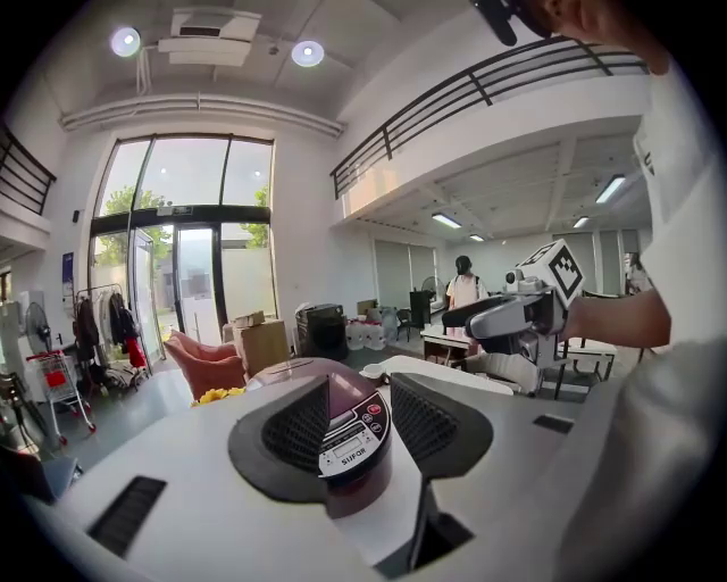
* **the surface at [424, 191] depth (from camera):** 7 feet.
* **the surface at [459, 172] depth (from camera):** 7 feet.
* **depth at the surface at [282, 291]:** 10 feet.
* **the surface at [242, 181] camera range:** 9 feet.
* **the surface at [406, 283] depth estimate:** 17 feet.
